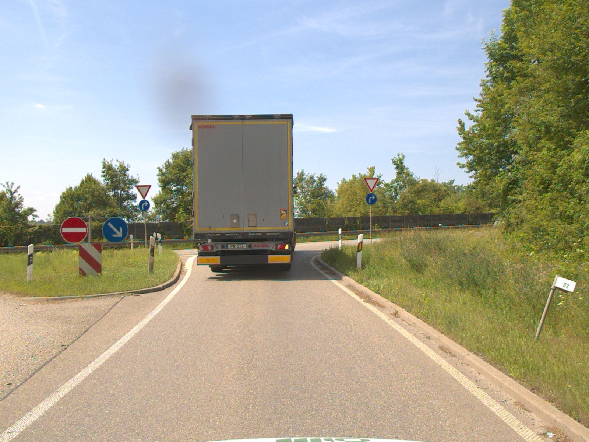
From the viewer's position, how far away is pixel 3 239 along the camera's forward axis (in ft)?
126

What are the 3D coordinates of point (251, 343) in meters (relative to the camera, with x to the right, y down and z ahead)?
(-0.54, 1.44, 7.34)

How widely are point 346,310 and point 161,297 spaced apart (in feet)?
12.7

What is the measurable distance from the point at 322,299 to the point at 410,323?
2.88 m

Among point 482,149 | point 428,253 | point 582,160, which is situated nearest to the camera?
point 582,160

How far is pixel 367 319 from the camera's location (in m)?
8.88

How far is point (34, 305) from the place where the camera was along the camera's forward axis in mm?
11218

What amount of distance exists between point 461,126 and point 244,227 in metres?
21.0

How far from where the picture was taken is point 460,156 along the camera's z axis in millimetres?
33048

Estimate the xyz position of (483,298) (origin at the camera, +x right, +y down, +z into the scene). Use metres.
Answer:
(3.53, 1.37, 11.13)

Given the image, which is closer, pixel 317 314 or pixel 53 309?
pixel 317 314

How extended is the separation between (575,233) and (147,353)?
41.9 feet

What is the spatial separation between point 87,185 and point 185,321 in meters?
49.3

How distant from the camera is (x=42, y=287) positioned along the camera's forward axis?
12.9 meters

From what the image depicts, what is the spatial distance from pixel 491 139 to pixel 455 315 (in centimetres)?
2558

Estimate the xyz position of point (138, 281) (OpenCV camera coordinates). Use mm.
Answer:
(-3393, 1251, 12893)

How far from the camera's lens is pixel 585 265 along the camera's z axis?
41.8 ft

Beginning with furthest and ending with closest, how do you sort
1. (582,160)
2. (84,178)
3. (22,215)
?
(84,178) > (22,215) > (582,160)

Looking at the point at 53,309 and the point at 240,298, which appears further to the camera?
the point at 240,298

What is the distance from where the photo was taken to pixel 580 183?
1430cm

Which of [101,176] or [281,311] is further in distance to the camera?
[101,176]

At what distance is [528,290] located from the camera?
973cm

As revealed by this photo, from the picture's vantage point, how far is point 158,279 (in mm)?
13695
